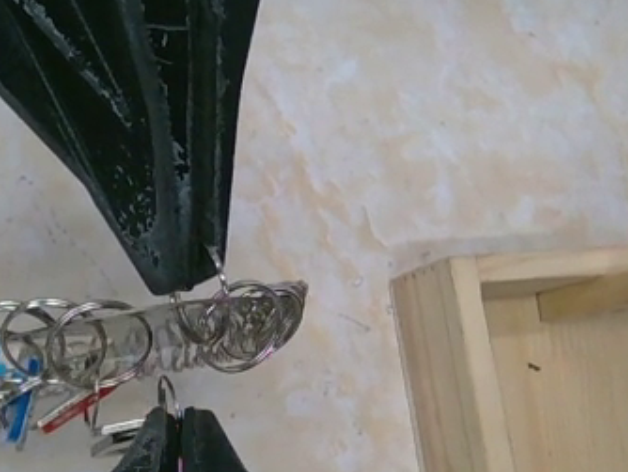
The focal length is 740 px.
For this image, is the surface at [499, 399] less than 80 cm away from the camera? yes
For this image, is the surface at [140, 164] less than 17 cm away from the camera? yes
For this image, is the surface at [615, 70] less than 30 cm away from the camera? no
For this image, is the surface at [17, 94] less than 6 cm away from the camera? no
